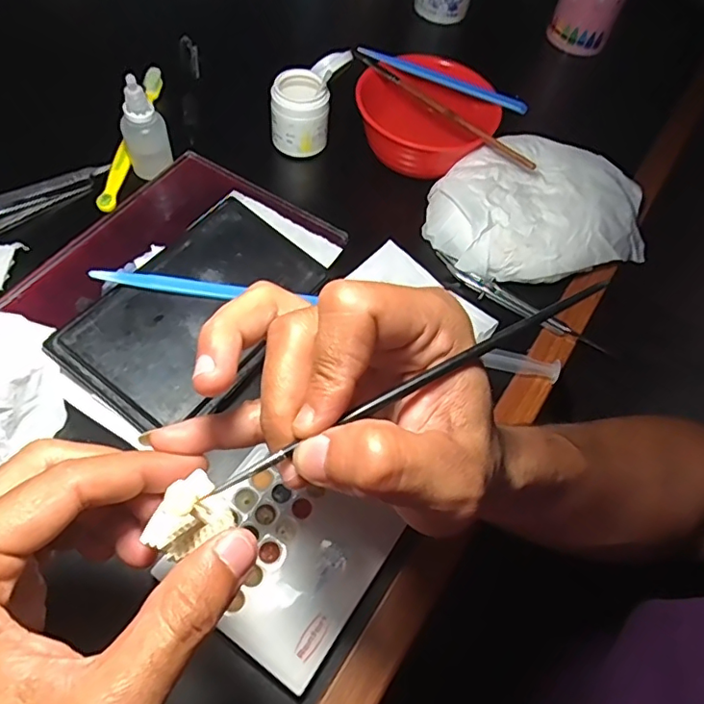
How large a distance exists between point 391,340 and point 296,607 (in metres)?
0.160

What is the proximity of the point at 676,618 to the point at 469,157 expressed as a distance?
332mm

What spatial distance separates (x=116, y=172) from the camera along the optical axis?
40.8 cm

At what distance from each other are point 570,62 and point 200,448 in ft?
1.916

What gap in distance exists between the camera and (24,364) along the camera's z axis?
0.297m

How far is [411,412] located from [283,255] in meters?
0.202

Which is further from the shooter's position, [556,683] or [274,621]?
[556,683]

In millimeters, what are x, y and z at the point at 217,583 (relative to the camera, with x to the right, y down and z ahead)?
(-40, 70, 165)

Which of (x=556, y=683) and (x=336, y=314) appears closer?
(x=336, y=314)

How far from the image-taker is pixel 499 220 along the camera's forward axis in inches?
15.23

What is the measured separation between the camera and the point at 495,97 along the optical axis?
1.377 feet

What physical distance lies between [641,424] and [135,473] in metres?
0.278

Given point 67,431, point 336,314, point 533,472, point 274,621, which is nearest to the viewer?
point 336,314

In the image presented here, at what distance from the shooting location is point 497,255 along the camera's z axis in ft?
1.255

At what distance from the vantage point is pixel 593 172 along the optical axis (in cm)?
40.8

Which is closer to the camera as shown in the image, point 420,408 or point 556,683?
point 420,408

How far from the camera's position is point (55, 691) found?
0.145 m

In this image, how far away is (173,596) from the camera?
157mm

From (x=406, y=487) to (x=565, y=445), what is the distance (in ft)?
0.454

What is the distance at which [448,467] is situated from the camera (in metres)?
0.168

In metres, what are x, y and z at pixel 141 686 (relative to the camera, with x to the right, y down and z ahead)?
(-0.055, 0.088, 0.144)

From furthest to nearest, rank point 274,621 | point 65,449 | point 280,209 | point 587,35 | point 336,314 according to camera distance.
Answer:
point 587,35, point 280,209, point 274,621, point 65,449, point 336,314

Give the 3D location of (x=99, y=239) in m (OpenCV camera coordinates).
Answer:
(-0.173, -0.077, 0.375)
